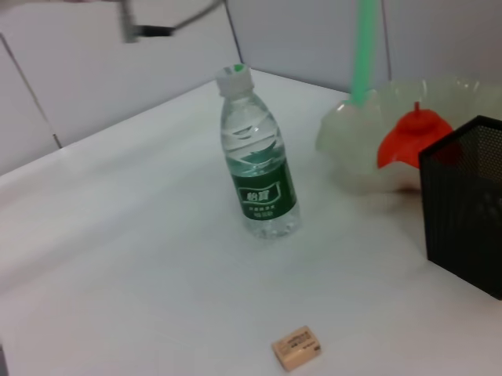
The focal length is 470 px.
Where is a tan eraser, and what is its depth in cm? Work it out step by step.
Location: (293, 350)
Edge pixels: (278, 359), (315, 337)
Span in the image = sqrt((315 - 278)^2 + (359 - 337)^2) = 43 px
True span ≈ 3.2 cm
Distance from the camera = focal length * true span / span in the image = 470 * 3.2 / 43 = 35.0 cm
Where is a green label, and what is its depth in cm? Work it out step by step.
Location: (267, 196)
Edge pixels: (240, 200), (292, 186)
Span in the image = sqrt((292 - 240)^2 + (200 - 186)^2) = 54 px
True span ≈ 5.5 cm
Distance from the camera = focal length * true span / span in the image = 470 * 5.5 / 54 = 47.9 cm
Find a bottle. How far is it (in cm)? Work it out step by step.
Location: (252, 140)
Edge pixels: (231, 67), (278, 237)
Span in the image = sqrt((278 - 231)^2 + (237 - 67)^2) = 176 px
True span ≈ 17.8 cm
Distance from the camera = focal length * true span / span in the image = 470 * 17.8 / 176 = 47.5 cm
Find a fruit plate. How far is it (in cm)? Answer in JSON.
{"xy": [353, 132], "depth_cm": 59.4}
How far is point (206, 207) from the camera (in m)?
0.585
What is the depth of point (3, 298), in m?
0.527
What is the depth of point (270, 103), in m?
0.823
